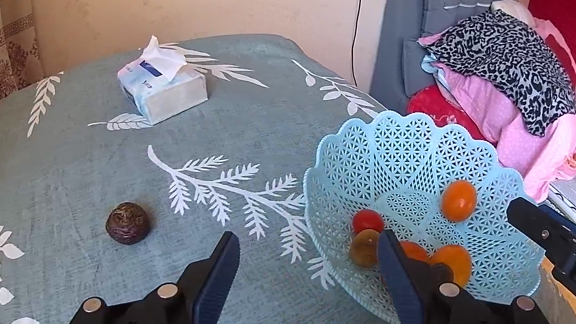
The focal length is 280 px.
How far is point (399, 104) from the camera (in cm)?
150.3
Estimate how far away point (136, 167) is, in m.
0.25
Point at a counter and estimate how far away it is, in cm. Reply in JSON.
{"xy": [86, 173], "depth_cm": 23.4}
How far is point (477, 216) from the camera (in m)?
0.24
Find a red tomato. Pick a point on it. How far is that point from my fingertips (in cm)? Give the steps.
Where the fingertips would meet: at (307, 236), depth: about 13.1 cm
Red tomato: at (367, 221), depth: about 21.3 cm
Ahead = object depth - fingertip depth = 21.3 - 13.1 = 8.2 cm
Right of the fingertips: about 4.7 cm
Down from the fingertips: about 1.0 cm
Straight-line distance = sqrt(ahead^2 + right^2 + down^2) = sqrt(8.2^2 + 4.7^2 + 1.0^2) = 9.5 cm
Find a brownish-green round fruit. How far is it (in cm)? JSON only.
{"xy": [364, 249], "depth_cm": 19.0}
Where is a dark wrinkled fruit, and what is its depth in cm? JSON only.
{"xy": [127, 222], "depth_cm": 18.6}
